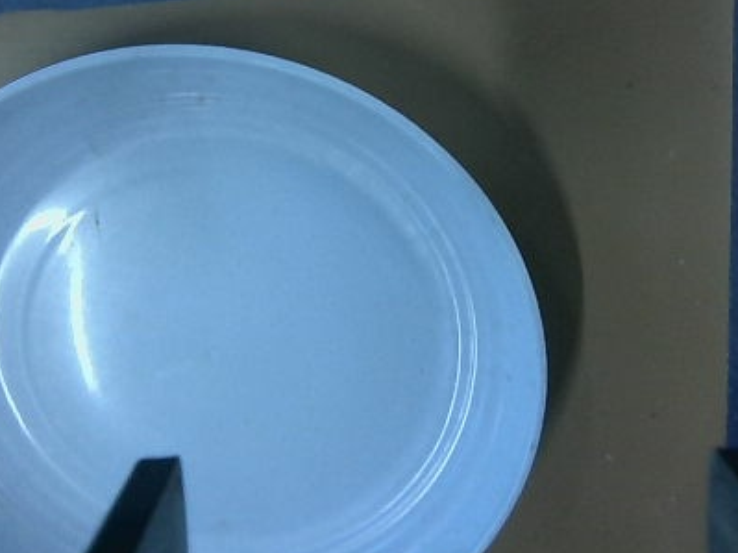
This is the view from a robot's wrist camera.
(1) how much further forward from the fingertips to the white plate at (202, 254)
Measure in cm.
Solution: 10.2
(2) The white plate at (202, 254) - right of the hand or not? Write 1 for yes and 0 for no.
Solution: 0
